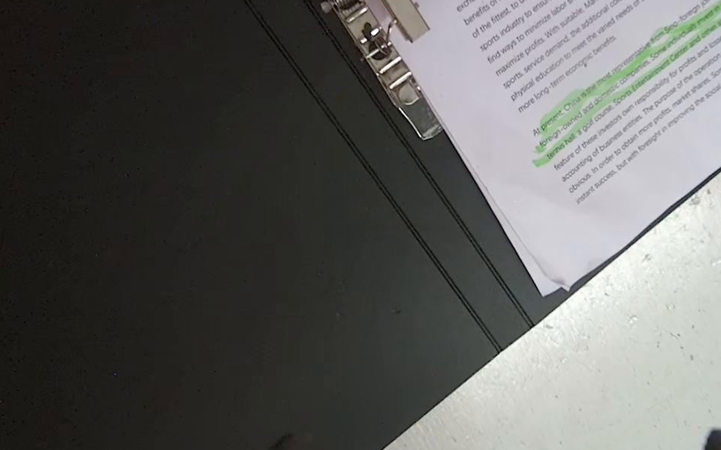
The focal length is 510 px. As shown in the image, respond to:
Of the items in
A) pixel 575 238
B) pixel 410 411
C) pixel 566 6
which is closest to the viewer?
pixel 566 6

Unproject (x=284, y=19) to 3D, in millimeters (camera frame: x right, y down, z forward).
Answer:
(-30, -82, 225)

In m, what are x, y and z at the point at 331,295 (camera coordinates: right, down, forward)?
(-0.010, 0.030, 0.249)

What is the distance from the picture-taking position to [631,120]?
8.81 inches

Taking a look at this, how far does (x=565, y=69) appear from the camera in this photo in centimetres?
22.1

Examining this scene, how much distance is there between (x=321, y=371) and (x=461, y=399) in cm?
7.1

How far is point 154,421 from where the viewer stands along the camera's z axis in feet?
0.868

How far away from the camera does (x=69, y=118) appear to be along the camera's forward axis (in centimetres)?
23.8

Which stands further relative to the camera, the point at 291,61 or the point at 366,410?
the point at 366,410

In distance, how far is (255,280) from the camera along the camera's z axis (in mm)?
249

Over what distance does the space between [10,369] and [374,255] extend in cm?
15.4

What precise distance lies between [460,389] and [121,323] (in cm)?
15.4

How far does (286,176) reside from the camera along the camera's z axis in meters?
0.239

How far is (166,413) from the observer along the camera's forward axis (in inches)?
10.38

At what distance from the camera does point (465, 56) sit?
0.222 m

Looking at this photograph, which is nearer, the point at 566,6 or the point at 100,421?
the point at 566,6

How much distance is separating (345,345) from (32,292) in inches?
5.01

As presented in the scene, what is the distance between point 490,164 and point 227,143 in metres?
0.115

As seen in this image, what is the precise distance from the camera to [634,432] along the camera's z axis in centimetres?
26.2

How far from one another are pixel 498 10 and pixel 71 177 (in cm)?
19.0

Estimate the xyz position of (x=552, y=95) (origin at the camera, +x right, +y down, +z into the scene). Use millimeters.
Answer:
(91, -58, 223)

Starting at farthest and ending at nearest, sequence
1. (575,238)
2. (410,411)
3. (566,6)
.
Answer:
1. (410,411)
2. (575,238)
3. (566,6)

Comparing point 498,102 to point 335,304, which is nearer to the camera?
point 498,102
